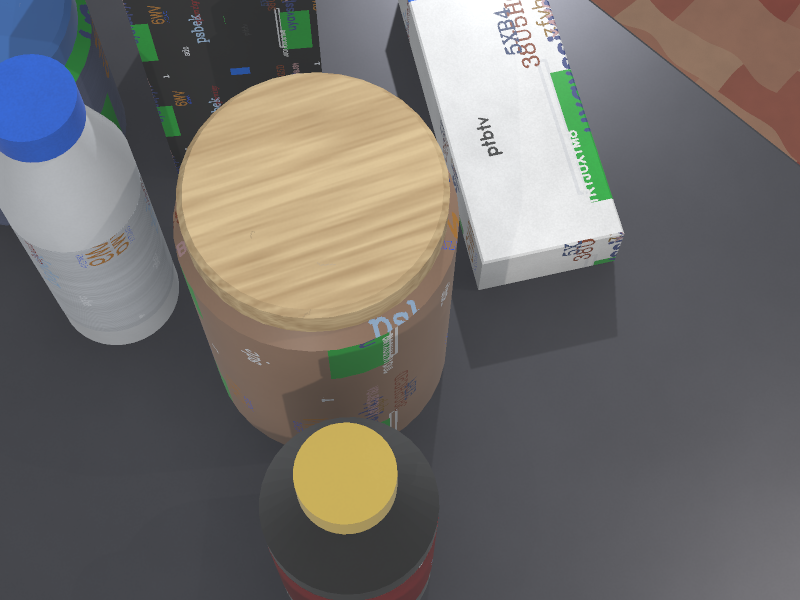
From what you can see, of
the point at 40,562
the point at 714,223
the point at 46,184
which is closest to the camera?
the point at 46,184

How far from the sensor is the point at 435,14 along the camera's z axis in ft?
1.836

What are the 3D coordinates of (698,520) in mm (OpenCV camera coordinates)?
(112, 83, 509)

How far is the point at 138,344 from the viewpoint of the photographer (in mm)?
534

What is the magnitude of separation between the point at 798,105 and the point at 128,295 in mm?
942

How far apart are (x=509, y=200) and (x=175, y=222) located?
15.6cm

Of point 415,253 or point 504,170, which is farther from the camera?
point 504,170

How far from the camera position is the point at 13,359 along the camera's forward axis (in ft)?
1.743

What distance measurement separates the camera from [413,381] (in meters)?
0.473

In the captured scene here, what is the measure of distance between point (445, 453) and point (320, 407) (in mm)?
78

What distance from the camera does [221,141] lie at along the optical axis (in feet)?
1.345

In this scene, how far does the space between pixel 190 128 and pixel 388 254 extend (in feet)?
0.515

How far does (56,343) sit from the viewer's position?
21.02 inches

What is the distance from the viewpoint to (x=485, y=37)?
1.823 ft

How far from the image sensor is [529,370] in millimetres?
531

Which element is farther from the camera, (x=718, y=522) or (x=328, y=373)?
(x=718, y=522)

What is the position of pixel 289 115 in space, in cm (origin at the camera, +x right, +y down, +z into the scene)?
(-3.4, -5.6, 41.4)
